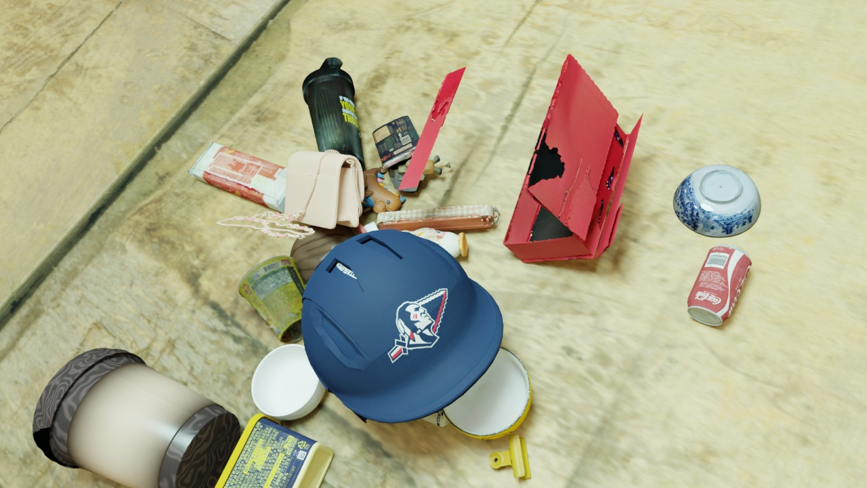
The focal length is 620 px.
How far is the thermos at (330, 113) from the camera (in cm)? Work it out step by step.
Edges: (329, 57), (364, 168)
Real size across the view ≈ 20.7 cm
Size in pixels = √((364 − 329)² + (168 − 57)²) = 116 px
Distance = focal length × real size ÷ size in pixels = 620 × 20.7 ÷ 116 = 110.6 cm
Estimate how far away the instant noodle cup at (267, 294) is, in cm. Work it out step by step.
Edges: (284, 255), (284, 343)
Real size across the view ≈ 13.3 cm
Size in pixels = 343 − 255 = 88 px
Distance = focal length × real size ÷ size in pixels = 620 × 13.3 ÷ 88 = 93.7 cm
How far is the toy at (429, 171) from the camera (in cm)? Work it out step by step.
Edges: (396, 189), (448, 161)
Real size across the view ≈ 9.6 cm
Size in pixels = √((448 − 396)² + (189 − 161)²) = 59 px
Distance = focal length × real size ÷ size in pixels = 620 × 9.6 ÷ 59 = 100.9 cm
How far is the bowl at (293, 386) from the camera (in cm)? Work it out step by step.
Edges: (269, 352), (303, 417)
Real size across the view ≈ 10.5 cm
Size in pixels = √((303 − 269)² + (417 − 352)²) = 73 px
Distance = focal length × real size ÷ size in pixels = 620 × 10.5 ÷ 73 = 89.2 cm
